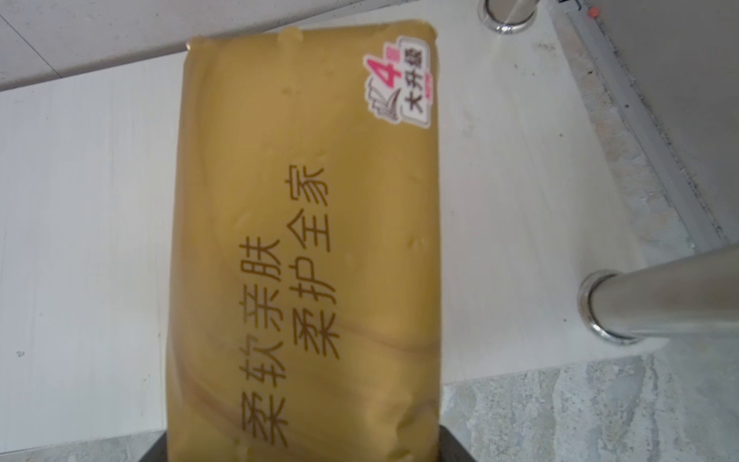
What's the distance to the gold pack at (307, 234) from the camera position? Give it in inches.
3
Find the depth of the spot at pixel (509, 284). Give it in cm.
18
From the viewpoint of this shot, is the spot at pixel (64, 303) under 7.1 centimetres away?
no
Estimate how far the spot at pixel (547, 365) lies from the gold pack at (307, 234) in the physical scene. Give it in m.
0.15
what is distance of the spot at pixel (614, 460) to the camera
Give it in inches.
9
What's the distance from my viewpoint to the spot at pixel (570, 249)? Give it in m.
0.19
